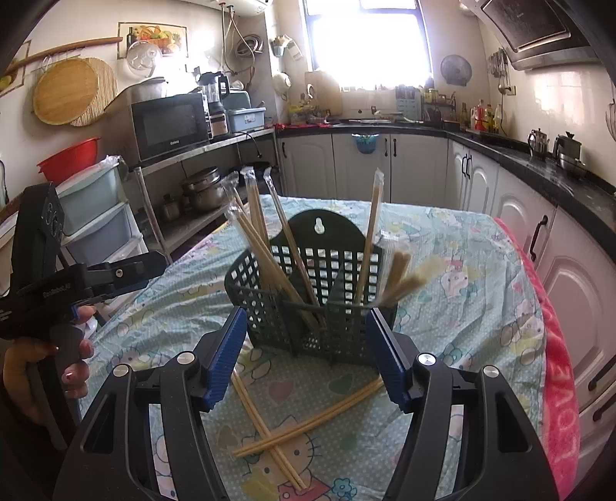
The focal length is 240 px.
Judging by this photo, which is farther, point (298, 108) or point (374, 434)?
point (298, 108)

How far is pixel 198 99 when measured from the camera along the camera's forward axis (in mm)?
858

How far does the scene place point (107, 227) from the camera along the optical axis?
63.4 centimetres

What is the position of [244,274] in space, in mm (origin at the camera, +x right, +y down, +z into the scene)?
(-75, 26, 280)

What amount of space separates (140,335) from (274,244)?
0.290m

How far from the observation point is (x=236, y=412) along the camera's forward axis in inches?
8.42

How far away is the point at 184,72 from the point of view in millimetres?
1073

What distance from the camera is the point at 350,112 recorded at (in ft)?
6.031

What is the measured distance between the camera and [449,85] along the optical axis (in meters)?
1.347

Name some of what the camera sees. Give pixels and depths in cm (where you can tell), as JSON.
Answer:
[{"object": "dark green lattice-walled utensil holder", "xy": [308, 308], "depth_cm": 21.8}, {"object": "pink towel", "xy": [553, 367]}]

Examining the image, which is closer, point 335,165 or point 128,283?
point 128,283

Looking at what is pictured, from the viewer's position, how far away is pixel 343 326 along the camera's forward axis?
21.9 cm

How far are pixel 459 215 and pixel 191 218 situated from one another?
118.7 cm

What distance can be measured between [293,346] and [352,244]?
0.460ft

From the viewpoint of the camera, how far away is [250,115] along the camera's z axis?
1389 millimetres

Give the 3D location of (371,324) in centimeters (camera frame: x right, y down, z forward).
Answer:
(3.1, 3.4, 10.7)

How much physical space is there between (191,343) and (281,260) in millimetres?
188

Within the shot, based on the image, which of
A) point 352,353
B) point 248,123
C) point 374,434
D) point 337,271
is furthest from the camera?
point 248,123
